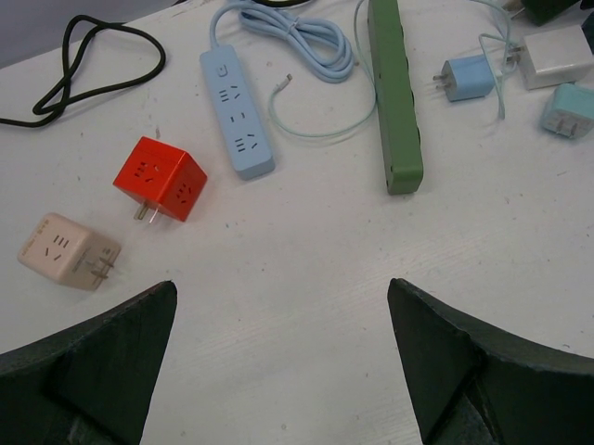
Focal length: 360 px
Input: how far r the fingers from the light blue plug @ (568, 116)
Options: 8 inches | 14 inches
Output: 14 inches
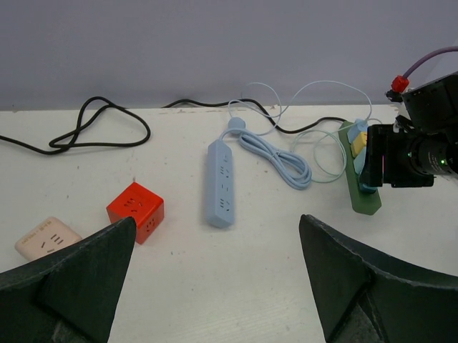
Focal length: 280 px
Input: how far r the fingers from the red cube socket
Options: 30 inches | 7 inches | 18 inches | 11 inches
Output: 11 inches
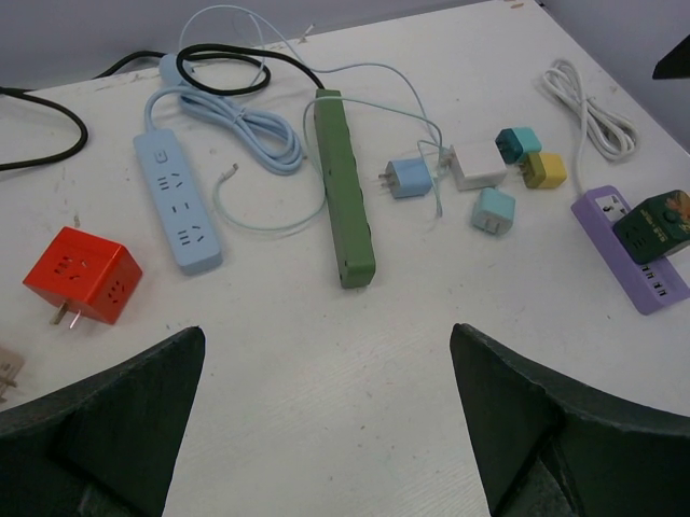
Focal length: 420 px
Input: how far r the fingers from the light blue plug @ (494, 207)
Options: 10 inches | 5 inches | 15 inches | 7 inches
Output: 15 inches
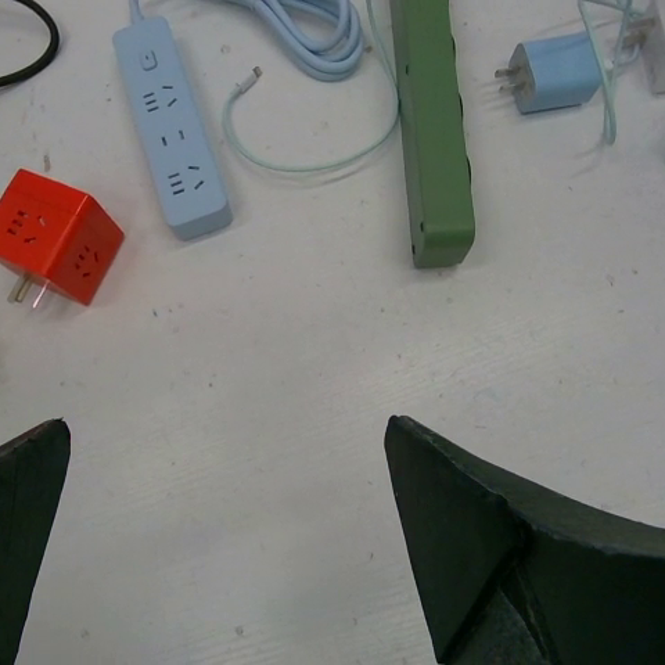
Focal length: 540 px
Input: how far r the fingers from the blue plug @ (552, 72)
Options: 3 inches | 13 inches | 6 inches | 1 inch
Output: 13 inches
